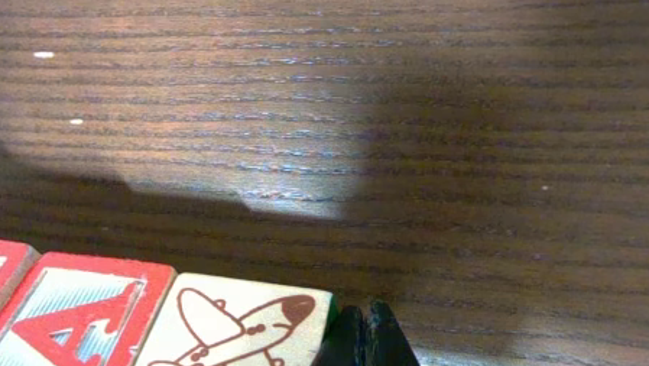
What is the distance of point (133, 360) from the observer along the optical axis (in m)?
0.084

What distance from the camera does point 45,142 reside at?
0.387 ft

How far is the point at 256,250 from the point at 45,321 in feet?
0.137

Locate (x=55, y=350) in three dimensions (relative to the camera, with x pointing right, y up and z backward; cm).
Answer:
(-4.8, -3.0, -8.7)

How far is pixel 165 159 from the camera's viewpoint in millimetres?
110

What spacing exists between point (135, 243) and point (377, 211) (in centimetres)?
5.9

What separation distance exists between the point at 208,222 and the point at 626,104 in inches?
3.55

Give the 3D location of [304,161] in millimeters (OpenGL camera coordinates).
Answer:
(-4, 5, -102)

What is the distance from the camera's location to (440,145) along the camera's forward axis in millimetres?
94

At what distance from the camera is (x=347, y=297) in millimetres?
103

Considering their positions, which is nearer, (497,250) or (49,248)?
(497,250)

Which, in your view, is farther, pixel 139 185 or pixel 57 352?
pixel 139 185

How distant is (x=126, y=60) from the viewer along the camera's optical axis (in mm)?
110

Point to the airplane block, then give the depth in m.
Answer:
(229,349), 0.083 m

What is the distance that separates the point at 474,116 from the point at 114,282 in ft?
0.253

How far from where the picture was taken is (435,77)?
0.304ft

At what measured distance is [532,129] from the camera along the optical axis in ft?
0.293
